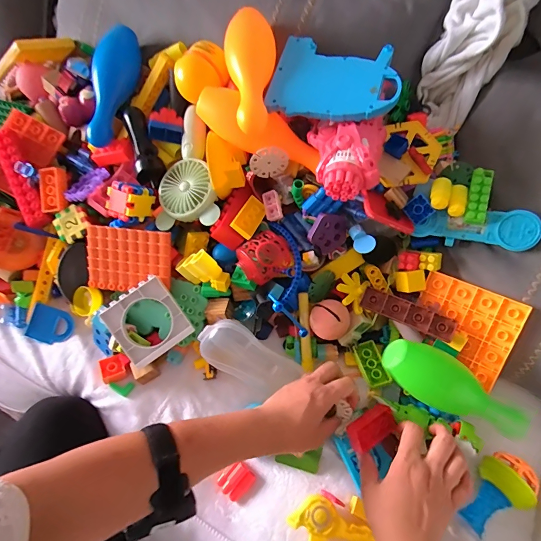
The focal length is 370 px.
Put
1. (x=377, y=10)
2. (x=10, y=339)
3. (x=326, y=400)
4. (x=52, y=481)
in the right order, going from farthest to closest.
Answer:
(x=10, y=339)
(x=377, y=10)
(x=326, y=400)
(x=52, y=481)

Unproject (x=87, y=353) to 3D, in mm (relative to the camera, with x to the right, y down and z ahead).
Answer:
(-279, 126, 558)

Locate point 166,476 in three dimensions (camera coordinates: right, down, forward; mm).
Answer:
(-94, 186, 329)

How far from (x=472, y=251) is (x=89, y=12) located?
753 millimetres

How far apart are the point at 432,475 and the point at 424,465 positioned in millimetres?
12

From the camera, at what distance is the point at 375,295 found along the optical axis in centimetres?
51.3

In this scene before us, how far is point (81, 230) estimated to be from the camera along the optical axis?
54.3 cm

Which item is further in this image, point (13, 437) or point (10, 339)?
point (10, 339)

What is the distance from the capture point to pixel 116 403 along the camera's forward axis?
52.4 cm

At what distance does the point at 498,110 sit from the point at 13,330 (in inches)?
30.80

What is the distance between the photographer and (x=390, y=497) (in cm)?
38.0

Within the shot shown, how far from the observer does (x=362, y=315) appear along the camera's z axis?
524 mm

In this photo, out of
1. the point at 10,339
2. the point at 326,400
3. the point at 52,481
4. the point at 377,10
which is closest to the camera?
the point at 52,481

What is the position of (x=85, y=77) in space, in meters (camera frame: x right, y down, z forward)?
(-0.300, -0.313, 0.595)

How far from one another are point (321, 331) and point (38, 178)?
0.477 meters

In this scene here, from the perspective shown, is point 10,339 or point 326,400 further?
point 10,339

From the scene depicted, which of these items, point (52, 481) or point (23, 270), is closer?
point (52, 481)

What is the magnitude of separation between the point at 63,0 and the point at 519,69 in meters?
0.807

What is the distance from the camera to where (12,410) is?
22.01 inches

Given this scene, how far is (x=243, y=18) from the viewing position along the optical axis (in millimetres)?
473

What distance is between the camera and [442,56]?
1.610 ft

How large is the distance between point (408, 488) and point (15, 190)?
2.166ft

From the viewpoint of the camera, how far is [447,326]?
0.483 m
